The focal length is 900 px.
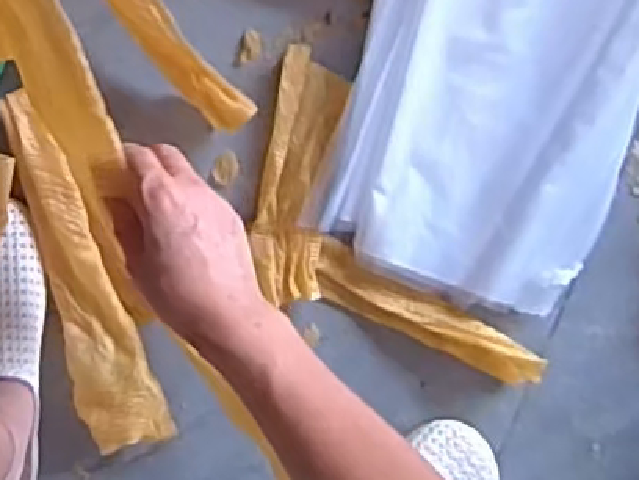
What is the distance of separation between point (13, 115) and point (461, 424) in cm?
41.4

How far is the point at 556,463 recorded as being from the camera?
2.605 feet

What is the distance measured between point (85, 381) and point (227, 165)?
0.20m

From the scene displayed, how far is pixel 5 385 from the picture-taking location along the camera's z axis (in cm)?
59.8

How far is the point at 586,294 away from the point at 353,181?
208mm

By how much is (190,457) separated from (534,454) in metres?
0.27

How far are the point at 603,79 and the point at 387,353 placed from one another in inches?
9.82

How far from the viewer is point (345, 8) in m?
0.69

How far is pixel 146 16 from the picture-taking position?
24.09 inches

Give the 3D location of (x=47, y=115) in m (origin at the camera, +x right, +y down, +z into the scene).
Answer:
(-0.182, -0.084, 0.584)

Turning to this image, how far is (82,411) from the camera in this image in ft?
2.18

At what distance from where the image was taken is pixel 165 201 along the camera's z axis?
1.671ft

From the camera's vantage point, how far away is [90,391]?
65.9 centimetres

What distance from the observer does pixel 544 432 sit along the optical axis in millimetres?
788

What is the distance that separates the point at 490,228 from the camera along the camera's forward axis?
2.362ft

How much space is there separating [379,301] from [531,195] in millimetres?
132

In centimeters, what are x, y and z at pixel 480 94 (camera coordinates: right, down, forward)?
(10.6, -10.4, 69.9)

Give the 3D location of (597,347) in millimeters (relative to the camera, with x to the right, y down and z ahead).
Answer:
(203, 83, 785)
